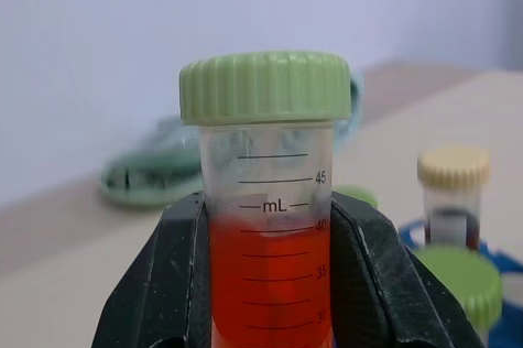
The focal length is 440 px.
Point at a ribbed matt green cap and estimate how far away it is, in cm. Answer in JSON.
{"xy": [267, 86], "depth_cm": 7.3}
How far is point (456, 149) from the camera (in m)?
0.235
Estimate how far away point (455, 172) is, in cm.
21.7
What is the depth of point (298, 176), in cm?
7.9
